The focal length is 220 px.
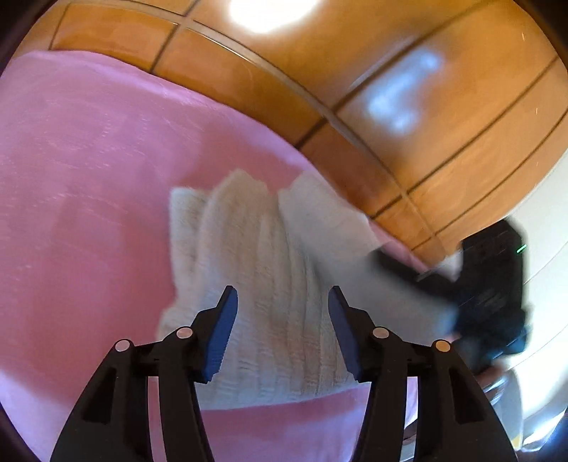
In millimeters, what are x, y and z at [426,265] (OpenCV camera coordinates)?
(880, 164, 1142)

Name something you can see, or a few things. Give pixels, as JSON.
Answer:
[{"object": "small cream ribbed knit garment", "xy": [262, 283]}, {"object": "pink bedspread", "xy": [78, 199]}]

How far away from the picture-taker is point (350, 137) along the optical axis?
1.768 feet

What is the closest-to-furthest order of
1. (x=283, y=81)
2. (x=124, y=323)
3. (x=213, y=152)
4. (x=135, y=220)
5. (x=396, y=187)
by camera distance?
(x=124, y=323), (x=135, y=220), (x=213, y=152), (x=283, y=81), (x=396, y=187)

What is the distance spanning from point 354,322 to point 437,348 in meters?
0.04

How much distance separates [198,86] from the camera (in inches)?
15.57

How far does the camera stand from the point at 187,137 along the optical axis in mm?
274

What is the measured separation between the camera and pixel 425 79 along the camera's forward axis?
1.232 feet

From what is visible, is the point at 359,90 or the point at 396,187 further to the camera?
the point at 396,187

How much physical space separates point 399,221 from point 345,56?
668mm

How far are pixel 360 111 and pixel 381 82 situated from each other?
0.338 feet

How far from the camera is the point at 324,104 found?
469 mm

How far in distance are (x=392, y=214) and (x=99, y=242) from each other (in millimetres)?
882

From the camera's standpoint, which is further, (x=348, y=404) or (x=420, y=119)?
(x=420, y=119)

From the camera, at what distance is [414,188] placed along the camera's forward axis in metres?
0.69

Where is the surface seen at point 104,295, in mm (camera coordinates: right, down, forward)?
(-136, 43, 121)

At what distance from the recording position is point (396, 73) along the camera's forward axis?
1.253 feet

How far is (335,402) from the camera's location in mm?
207
